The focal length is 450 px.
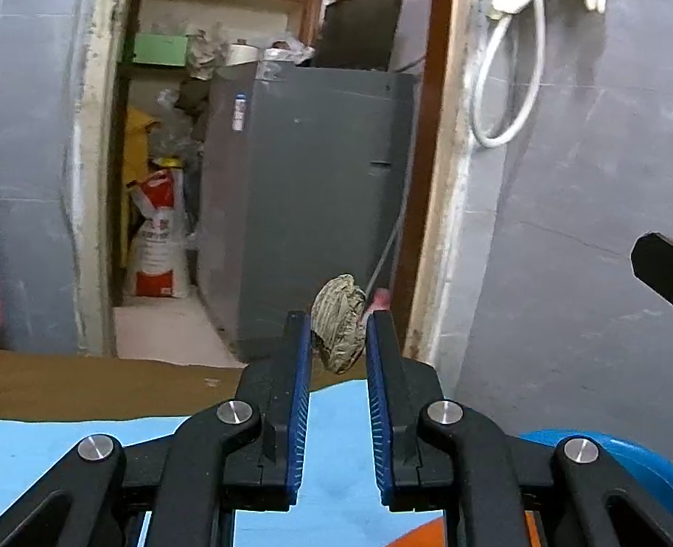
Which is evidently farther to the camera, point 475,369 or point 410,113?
point 410,113

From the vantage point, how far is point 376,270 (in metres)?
1.360

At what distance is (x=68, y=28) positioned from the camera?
536mm

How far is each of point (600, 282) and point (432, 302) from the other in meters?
0.402

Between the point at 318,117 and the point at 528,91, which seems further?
the point at 318,117

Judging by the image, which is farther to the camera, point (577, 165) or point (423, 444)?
point (577, 165)

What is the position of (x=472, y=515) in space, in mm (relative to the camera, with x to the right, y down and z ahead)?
(21, 38, 61)

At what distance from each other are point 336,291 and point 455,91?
0.888 metres

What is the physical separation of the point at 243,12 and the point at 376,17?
0.893 meters

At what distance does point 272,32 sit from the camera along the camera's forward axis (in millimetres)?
1905

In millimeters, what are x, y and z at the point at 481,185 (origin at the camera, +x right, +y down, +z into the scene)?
(323, -189, 953)

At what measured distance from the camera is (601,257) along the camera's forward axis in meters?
0.731

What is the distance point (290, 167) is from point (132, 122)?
2.347 ft

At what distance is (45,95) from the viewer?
560 mm

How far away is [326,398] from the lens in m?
0.342

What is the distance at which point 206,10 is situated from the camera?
5.663 feet

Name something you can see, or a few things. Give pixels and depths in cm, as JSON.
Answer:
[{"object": "crumpled brownish scrap", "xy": [340, 332], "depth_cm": 12.5}]

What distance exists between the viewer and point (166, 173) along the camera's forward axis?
157.7cm
